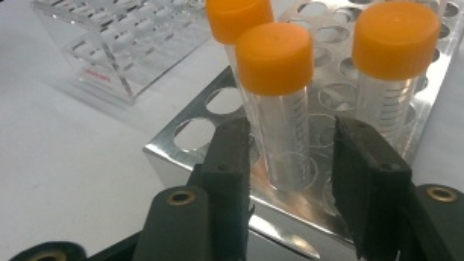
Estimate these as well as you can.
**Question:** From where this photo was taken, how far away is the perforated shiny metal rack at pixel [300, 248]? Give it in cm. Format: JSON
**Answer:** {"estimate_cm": 13.1}

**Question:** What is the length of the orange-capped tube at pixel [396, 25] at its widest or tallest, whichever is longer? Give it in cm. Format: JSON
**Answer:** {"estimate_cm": 3.3}

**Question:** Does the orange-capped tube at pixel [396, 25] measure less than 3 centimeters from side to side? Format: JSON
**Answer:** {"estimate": true}

